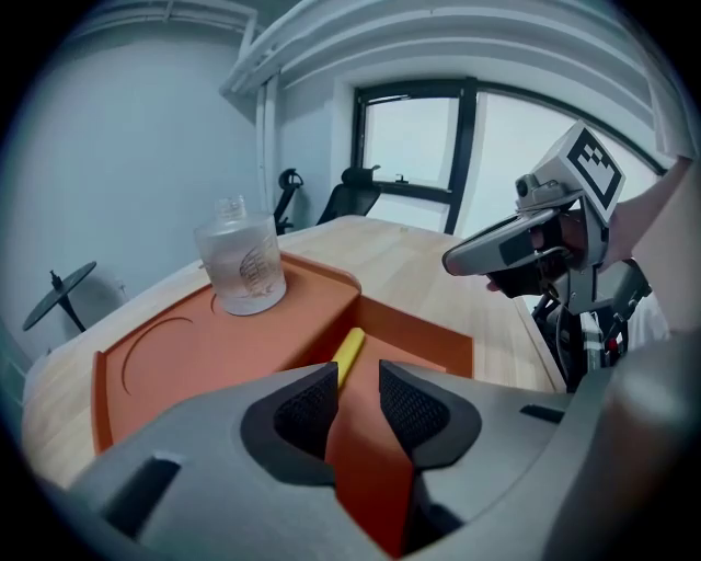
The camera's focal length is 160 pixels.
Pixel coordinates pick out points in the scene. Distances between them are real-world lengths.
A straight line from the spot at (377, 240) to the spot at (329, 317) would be 42.5 cm long.
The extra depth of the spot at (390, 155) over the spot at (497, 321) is 92.2 cm.
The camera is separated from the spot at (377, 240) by 51.3 cm.
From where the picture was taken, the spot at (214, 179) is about 119.4 cm away.
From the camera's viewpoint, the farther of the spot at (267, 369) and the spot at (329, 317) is the spot at (329, 317).
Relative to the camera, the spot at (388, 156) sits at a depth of 115.6 cm.
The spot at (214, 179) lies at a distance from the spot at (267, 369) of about 203.7 cm.
